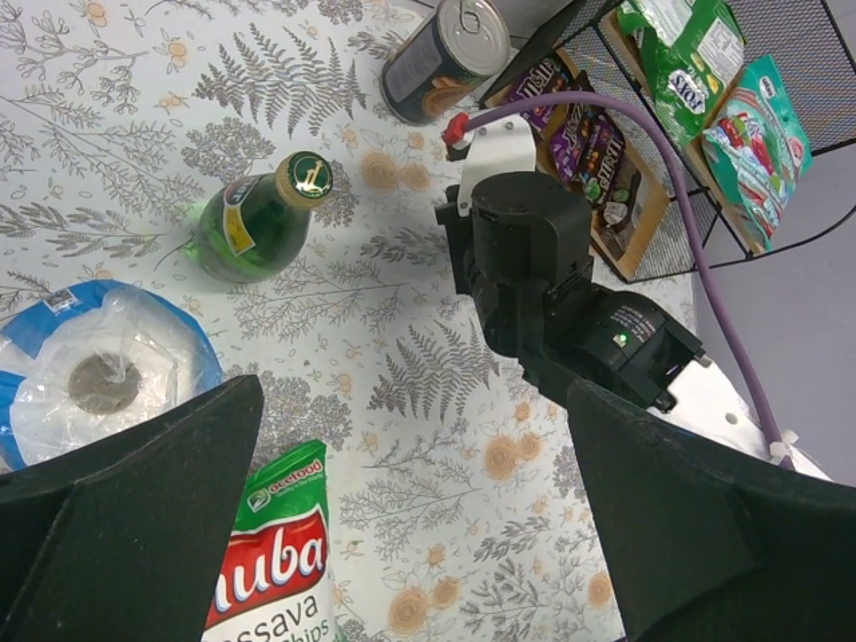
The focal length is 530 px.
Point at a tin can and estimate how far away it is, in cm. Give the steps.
Location: (459, 47)
Endpoints: (416, 32), (474, 90)
Size in the image = √((474 - 416)² + (90 - 32)²) = 82 px
Actual size ≈ 6.9 cm
Distance = focal length · actual size / size in the image = 530 · 6.9 / 82 = 44.6 cm
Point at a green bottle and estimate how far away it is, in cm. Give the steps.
Location: (254, 224)
Endpoints: (220, 191), (305, 236)
Size in the image = √((305 - 220)² + (236 - 191)²) = 96 px
Actual size ≈ 6.0 cm
Distance = focal length · actual size / size in the image = 530 · 6.0 / 96 = 33.1 cm
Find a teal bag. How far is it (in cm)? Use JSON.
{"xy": [756, 141], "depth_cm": 49.3}
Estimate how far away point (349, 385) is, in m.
0.469
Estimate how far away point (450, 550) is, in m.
0.508
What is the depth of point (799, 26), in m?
0.498
